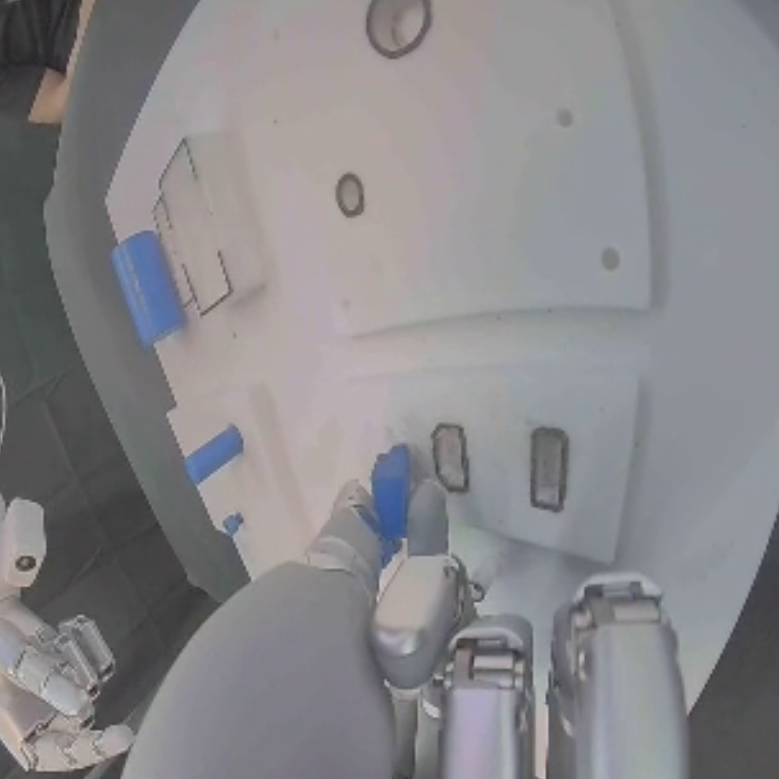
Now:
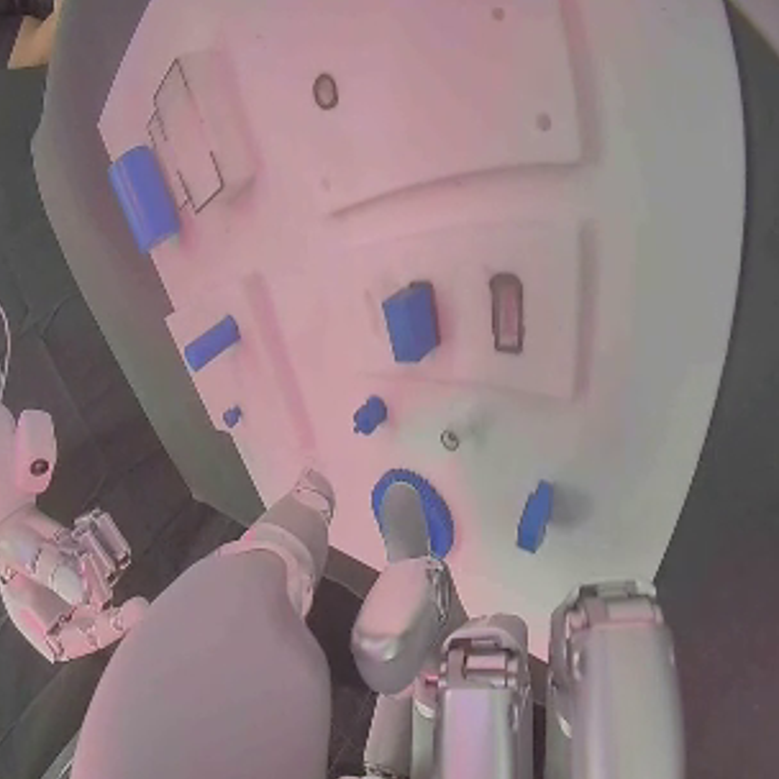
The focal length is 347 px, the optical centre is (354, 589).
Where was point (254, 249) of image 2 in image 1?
[263, 360]
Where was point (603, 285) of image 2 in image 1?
[653, 443]
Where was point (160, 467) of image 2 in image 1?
[156, 545]
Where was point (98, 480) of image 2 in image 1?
[93, 551]
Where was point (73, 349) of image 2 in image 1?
[75, 418]
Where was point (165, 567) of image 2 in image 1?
[156, 647]
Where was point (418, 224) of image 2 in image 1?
[451, 358]
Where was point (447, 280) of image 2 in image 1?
[481, 426]
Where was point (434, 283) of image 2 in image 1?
[465, 428]
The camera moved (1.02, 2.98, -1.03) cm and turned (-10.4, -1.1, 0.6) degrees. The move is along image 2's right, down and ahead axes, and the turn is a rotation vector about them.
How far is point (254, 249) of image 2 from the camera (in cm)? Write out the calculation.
In image 1: (263, 360)
Lens distortion: too large to triangulate
Depth ≈ 16.5 cm
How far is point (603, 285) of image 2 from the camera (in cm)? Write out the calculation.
In image 1: (653, 443)
Lens distortion: too large to triangulate
Depth ≈ 8.0 cm
